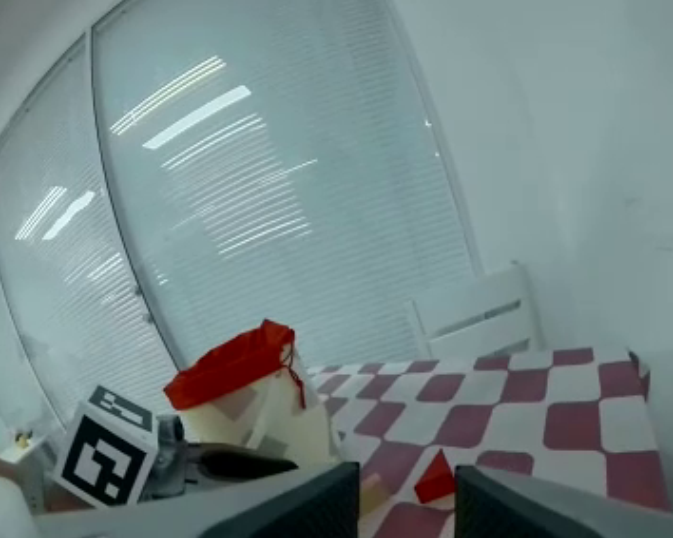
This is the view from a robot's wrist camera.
distance camera the red triangle @ (434, 478)
In centimetres, please. Return JSON.

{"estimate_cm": 21.8}

What's the spatial distance between pixel (445, 430) and the red triangle @ (434, 478)? In centimetres, please. Return JSON.

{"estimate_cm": 11.1}

Say how far pixel (455, 82) is from pixel (312, 145). In centimetres, please. Return JSON.

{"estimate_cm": 44.3}

Identify whichever of pixel (576, 238) and pixel (312, 145) lies farther from the camera. Return JSON.

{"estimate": "pixel (312, 145)"}

Find the real distance, not the image one, between pixel (466, 335) and pixel (485, 519). In centimetres, please. Return JSON.

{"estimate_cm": 76.4}

quick q: pixel (445, 430) under 50 centimetres from the cam? Return JSON.

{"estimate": true}

Which one is more in the foreground, pixel (455, 82) or pixel (485, 519)? Return JSON.

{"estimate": "pixel (485, 519)"}

Please give distance of pixel (576, 238) from pixel (546, 206). In centimetres, please. Return JSON.

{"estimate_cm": 13.2}

